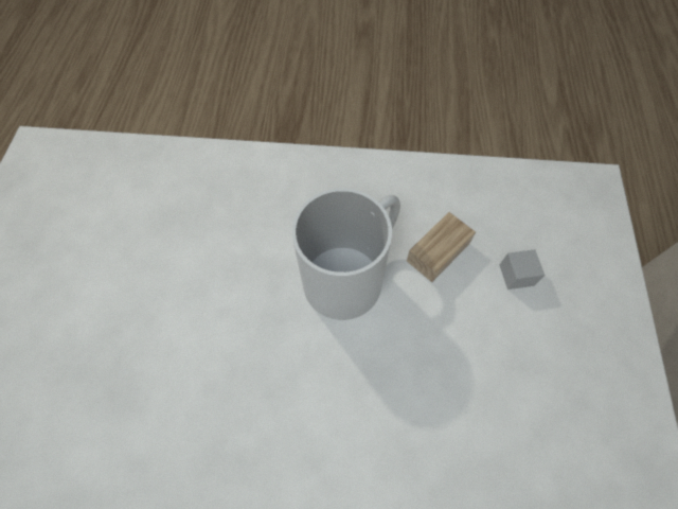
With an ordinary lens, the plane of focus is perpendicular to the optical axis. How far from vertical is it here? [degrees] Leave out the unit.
64
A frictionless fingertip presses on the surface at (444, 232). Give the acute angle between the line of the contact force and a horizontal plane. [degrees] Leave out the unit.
90
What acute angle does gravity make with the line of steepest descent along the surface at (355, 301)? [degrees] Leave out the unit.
0
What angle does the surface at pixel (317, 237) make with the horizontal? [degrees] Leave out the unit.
90
